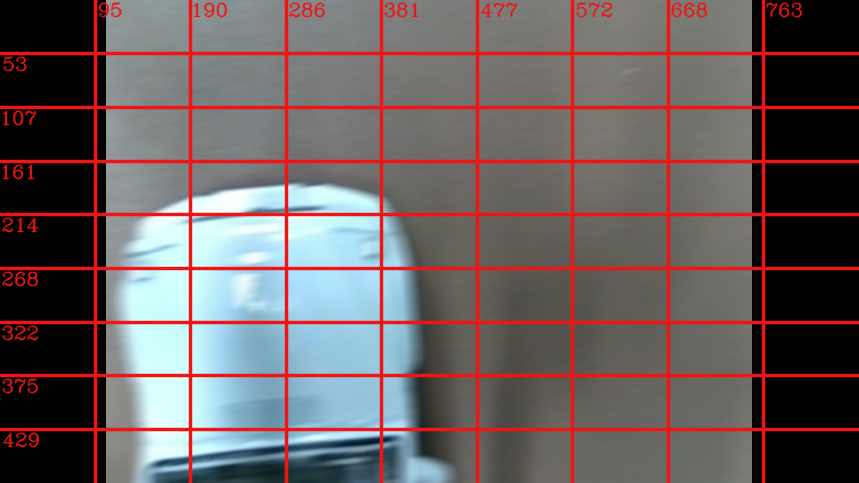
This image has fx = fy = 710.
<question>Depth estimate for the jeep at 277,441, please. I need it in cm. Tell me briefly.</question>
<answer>The depth is 12.1 cm.</answer>
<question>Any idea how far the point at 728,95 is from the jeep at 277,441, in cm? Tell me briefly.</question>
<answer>It comes to 11.2 cm.</answer>
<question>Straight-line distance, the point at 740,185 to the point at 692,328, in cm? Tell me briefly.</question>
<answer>It's about 3.2 cm.</answer>
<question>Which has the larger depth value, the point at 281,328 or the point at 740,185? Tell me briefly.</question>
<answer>Farther: the point at 740,185</answer>
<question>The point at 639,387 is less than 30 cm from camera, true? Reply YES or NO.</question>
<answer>YES.</answer>
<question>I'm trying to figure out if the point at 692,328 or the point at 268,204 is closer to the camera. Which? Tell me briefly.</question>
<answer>The point at 268,204 sits closer.</answer>
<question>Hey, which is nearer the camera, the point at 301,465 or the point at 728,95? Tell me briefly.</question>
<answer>It looks like the point at 301,465 is nearer.</answer>
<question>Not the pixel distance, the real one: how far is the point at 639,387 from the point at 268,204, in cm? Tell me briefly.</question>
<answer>Just about 8.8 cm.</answer>
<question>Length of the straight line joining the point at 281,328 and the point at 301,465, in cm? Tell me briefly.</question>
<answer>About 2.4 cm, straight-line.</answer>
